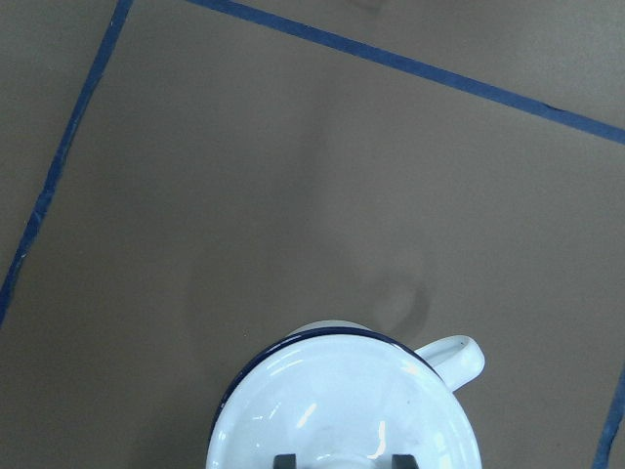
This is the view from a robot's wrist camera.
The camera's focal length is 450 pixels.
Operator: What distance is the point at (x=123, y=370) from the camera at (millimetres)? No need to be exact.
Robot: 297
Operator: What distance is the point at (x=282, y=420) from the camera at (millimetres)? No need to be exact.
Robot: 171
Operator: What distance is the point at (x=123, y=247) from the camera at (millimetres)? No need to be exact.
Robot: 303
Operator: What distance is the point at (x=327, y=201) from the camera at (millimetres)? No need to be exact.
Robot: 301
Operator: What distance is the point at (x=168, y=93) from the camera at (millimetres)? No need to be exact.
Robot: 313
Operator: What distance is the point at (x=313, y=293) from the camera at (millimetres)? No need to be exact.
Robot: 296
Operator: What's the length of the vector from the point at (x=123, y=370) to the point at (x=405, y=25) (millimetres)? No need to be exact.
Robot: 298
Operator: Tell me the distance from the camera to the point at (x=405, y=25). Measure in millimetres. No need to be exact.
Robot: 309
